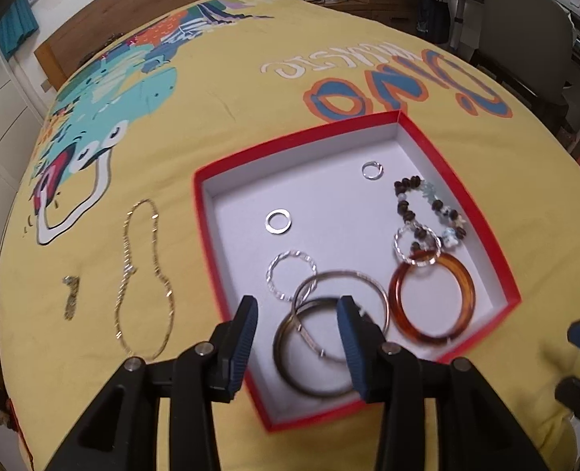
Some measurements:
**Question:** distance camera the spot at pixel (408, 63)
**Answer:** 30.6 cm.

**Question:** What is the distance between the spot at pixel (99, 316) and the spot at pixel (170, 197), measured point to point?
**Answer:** 15.4 cm.

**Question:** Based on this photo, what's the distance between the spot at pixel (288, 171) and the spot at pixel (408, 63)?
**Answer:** 31.8 cm.

